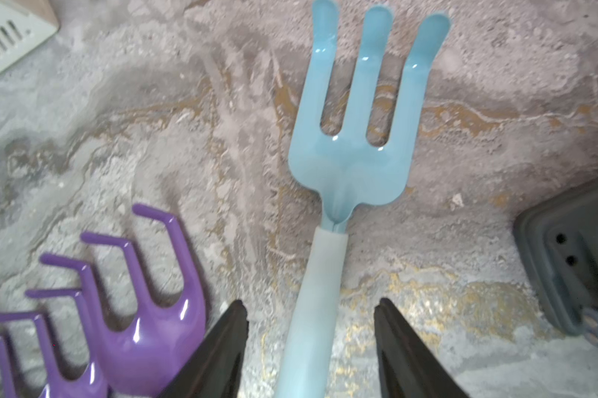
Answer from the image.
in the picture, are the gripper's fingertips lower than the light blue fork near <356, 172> Yes.
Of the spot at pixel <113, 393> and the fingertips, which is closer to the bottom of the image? The spot at pixel <113, 393> is nearer the bottom of the image than the fingertips.
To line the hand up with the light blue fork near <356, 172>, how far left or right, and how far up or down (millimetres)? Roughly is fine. The offset is 23 mm to the right and 25 mm up.
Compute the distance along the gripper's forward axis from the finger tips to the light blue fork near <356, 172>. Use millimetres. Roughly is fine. About 62 mm.
